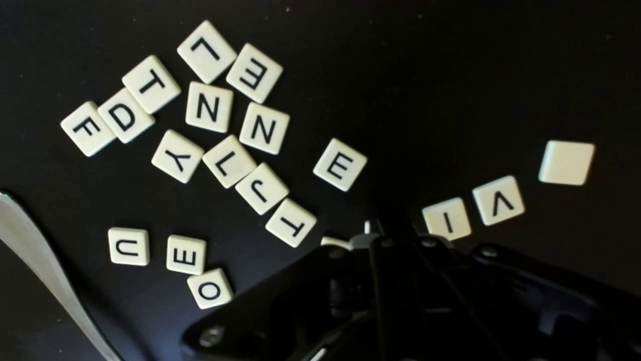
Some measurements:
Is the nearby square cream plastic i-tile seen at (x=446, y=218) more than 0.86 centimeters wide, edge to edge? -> yes
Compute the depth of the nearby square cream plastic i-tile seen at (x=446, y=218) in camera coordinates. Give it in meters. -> It's 0.174 meters away.
